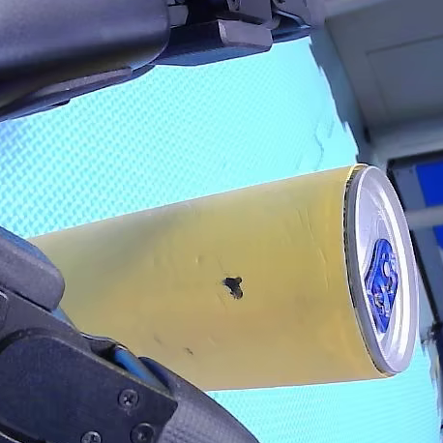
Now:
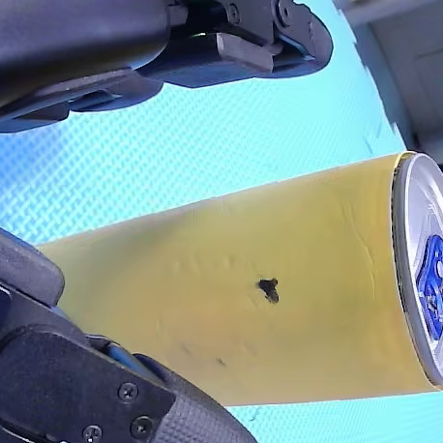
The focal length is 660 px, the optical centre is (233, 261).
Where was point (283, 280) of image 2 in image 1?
[247, 279]
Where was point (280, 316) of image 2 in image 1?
[245, 312]
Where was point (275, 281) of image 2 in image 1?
[239, 279]
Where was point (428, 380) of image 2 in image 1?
[376, 368]
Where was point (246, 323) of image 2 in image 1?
[213, 316]
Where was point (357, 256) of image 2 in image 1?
[313, 258]
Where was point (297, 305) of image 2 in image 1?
[259, 300]
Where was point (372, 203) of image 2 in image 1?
[327, 212]
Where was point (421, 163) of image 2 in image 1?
[371, 175]
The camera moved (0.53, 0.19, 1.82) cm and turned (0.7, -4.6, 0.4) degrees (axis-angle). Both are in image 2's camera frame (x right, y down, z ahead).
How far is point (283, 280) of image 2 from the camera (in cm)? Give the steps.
Same point in image 1: (247, 279)
Lens distortion: small
Corrected for the turn = (247, 279) rotated by (-0.7, 4.6, -0.4) degrees = (300, 287)
Shift in x = 300 - 283 = 17 px
Pixels from centre = 300 - 233 = 67 px
Depth = (focal length × move right - pixels from centre × move ahead) / shift = (660 × 0.53 - 67 × 1.82) / 17 = (349.8 - 121.94) / 17 = 227.86 / 17 = 13.4 cm
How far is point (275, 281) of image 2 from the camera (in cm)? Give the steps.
Same point in image 1: (239, 279)
Lens distortion: small
Corrected for the turn = (239, 279) rotated by (-0.7, 4.6, -0.4) degrees = (292, 287)
Shift in x = 292 - 275 = 17 px
Pixels from centre = 292 - 233 = 59 px
Depth = (focal length × move right - pixels from centre × move ahead) / shift = (660 × 0.53 - 59 × 1.82) / 17 = (349.8 - 107.38) / 17 = 242.42 / 17 = 14.3 cm
